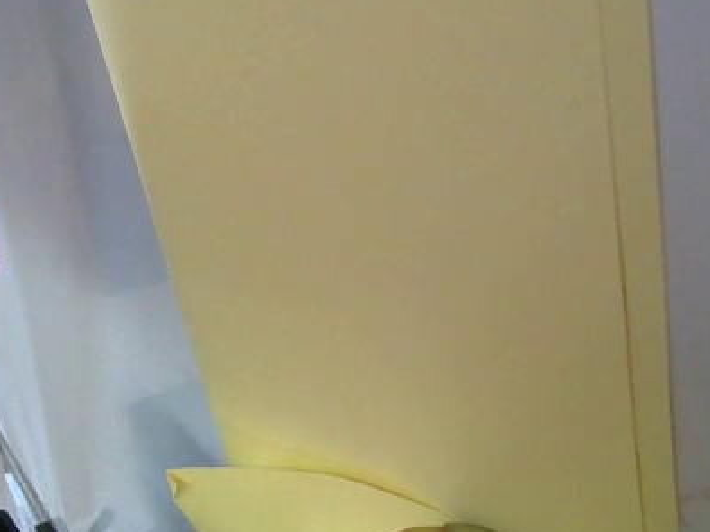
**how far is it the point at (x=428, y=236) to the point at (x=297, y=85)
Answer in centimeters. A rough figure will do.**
A straight line from the point at (x=428, y=236) to the point at (x=297, y=85) would be 3 cm long.

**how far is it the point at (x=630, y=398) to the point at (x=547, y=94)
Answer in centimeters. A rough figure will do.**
A straight line from the point at (x=630, y=398) to the point at (x=547, y=94) would be 3 cm long.

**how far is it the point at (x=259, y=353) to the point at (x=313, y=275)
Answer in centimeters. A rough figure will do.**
A straight line from the point at (x=259, y=353) to the point at (x=313, y=275) would be 3 cm long.

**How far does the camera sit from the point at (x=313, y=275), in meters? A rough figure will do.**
In this image, the depth of the point at (x=313, y=275) is roughly 0.10 m.

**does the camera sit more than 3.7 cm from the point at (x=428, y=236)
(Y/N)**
Y

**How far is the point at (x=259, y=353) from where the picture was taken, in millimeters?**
The estimated depth of the point at (x=259, y=353) from the camera is 124 mm.

